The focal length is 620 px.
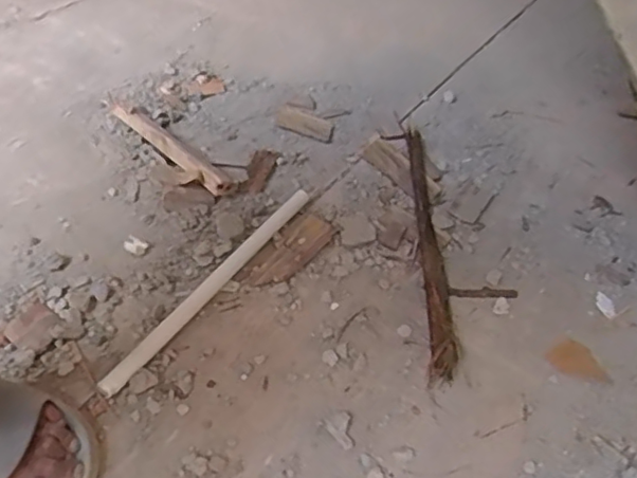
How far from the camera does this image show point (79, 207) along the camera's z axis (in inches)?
33.28

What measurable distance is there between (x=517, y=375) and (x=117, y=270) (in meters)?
0.480

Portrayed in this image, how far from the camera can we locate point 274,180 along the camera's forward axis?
2.891ft

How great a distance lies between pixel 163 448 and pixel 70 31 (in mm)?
870

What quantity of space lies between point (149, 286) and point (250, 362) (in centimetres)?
16.4

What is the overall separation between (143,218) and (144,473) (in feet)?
1.139

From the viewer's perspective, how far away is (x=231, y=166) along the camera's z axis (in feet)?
2.932

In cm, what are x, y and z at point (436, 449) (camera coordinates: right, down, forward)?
(11.5, 20.6, 60.8)

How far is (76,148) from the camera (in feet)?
3.060

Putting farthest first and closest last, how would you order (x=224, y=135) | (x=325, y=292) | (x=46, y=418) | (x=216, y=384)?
1. (x=224, y=135)
2. (x=325, y=292)
3. (x=216, y=384)
4. (x=46, y=418)

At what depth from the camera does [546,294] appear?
731 millimetres

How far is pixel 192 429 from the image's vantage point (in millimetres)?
626

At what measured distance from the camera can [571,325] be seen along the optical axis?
0.708 m

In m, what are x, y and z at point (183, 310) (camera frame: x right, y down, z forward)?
(-0.156, 0.083, 0.724)

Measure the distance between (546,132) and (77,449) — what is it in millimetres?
742

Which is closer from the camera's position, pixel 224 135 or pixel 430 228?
pixel 430 228

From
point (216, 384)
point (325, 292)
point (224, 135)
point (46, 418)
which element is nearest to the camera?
point (46, 418)

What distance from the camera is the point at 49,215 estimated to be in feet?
2.734

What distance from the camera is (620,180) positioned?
882 millimetres

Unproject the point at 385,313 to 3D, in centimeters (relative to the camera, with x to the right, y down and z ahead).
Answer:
(7.8, 8.6, 72.2)

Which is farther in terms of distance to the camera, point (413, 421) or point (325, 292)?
point (325, 292)

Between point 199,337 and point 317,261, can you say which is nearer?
point 199,337

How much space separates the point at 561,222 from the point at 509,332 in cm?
20.2
